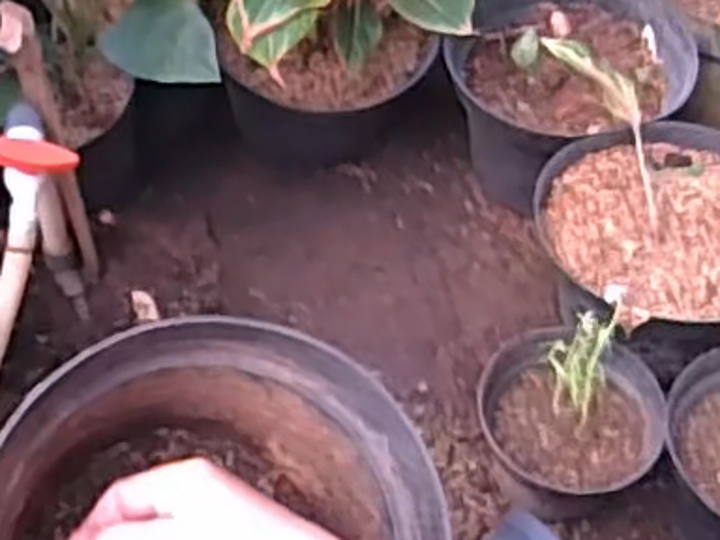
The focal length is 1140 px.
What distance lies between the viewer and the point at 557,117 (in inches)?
44.83

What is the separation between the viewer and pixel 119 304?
3.682ft

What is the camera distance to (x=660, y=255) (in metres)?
0.997

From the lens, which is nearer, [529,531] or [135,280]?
[529,531]

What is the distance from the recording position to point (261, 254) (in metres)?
1.161

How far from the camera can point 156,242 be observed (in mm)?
1162

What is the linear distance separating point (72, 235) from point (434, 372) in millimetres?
371

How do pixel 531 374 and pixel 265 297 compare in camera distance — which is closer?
pixel 531 374

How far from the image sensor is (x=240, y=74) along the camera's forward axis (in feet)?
3.779

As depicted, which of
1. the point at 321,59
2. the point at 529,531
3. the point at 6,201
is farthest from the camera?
the point at 321,59

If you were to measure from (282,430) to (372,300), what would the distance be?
645mm

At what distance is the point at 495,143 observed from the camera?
121.9 cm

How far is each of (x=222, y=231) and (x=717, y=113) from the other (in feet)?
1.821

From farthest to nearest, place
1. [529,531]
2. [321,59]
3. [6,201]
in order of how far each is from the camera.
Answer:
1. [321,59]
2. [6,201]
3. [529,531]

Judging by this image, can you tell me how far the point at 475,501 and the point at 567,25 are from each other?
531 mm

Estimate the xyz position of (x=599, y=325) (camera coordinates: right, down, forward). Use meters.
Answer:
(0.195, 0.045, 0.927)

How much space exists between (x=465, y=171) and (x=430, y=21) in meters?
0.296

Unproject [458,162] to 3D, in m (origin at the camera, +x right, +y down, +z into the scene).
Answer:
(0.112, -0.123, 1.292)

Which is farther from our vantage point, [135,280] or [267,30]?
[135,280]

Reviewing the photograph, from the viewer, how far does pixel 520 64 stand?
119.0 centimetres

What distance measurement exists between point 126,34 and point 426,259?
38.7 centimetres

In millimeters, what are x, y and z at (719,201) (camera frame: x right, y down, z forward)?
(328, -63, 1037)

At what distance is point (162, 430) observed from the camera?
512 mm
